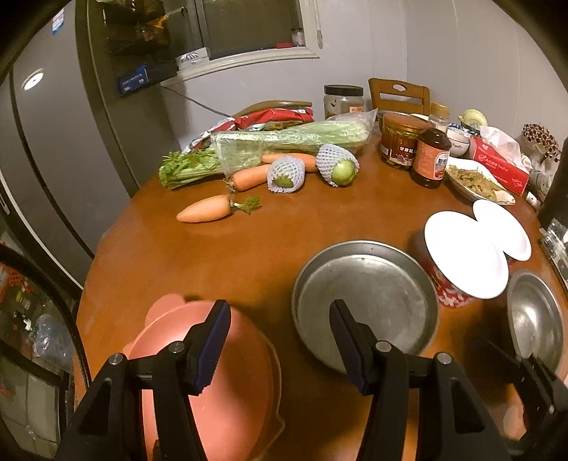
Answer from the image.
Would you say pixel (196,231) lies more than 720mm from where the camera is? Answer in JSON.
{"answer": false}
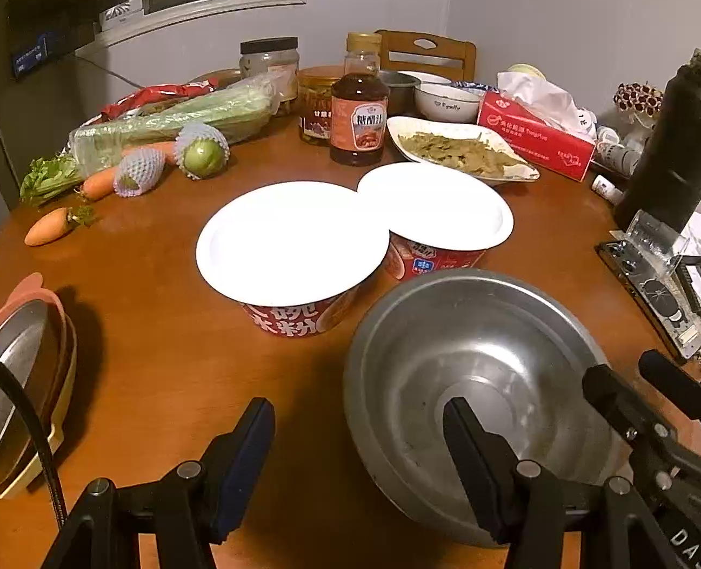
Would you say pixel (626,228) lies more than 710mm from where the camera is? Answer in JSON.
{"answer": false}
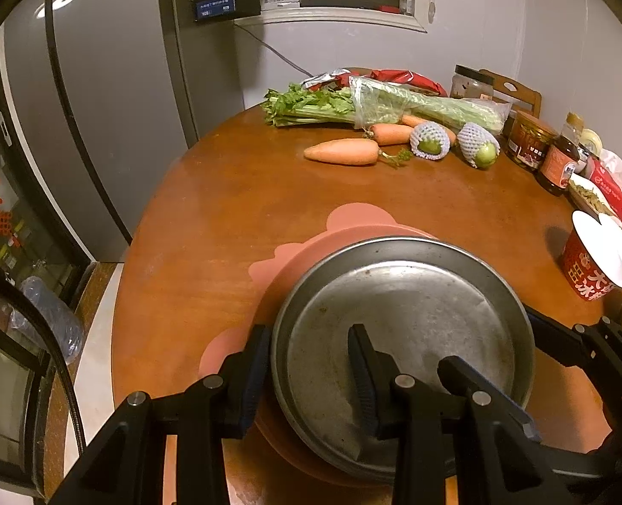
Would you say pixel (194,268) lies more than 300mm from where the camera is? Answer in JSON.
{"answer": false}
